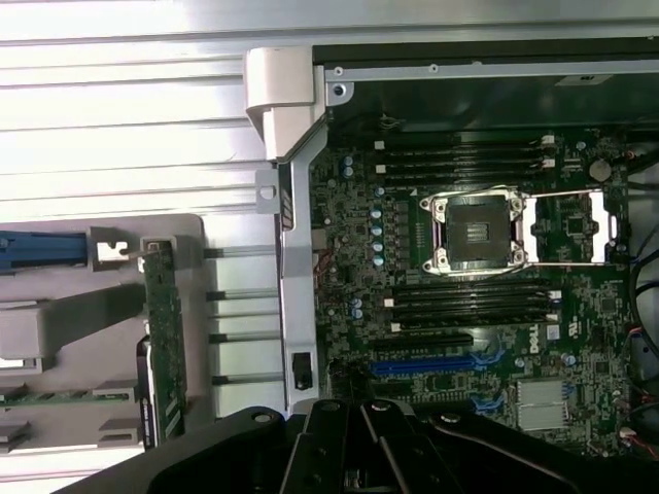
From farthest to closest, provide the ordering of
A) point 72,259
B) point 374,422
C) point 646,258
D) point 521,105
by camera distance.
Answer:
point 646,258
point 72,259
point 521,105
point 374,422

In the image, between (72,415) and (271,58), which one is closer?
(271,58)

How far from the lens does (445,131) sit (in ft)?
1.171

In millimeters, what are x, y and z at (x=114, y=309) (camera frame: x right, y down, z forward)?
(-175, 47, 329)

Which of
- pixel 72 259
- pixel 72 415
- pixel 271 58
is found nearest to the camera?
pixel 271 58

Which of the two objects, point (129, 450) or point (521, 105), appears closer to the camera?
point (521, 105)

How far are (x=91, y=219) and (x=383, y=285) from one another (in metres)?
0.272

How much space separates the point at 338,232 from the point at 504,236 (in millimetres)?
149

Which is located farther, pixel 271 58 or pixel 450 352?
pixel 450 352

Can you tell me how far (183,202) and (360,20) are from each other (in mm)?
233

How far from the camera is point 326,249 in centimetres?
36.0

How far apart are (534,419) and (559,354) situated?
0.207ft

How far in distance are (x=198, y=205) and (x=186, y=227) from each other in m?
0.023

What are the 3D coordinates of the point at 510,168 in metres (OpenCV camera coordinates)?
(0.162, -0.074, 0.359)

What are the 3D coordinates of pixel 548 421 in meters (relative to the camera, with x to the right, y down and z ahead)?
(0.200, 0.155, 0.365)

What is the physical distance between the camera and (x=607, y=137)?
364 mm

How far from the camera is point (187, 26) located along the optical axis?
368mm

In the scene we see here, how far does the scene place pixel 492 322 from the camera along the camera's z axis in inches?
14.28

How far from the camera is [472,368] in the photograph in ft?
1.197

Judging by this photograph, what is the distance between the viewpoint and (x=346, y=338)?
36.4 cm

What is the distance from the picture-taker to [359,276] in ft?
1.187

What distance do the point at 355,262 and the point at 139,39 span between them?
0.285 meters

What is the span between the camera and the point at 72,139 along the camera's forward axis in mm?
370
